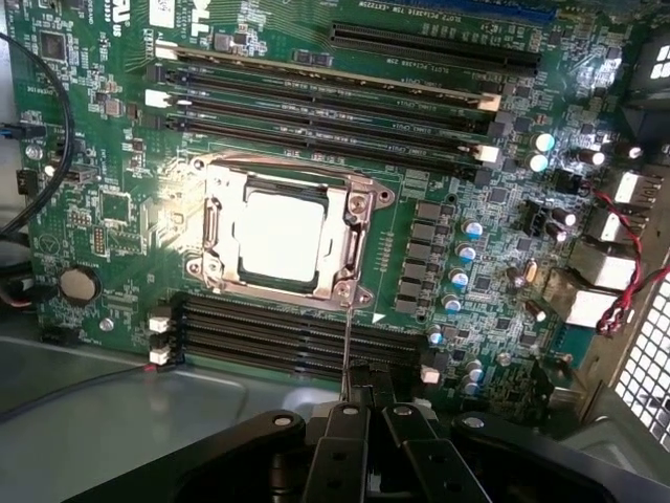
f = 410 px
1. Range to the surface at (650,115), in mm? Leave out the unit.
181
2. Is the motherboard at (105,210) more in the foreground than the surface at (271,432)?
No.
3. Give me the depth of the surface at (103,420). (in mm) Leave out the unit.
201
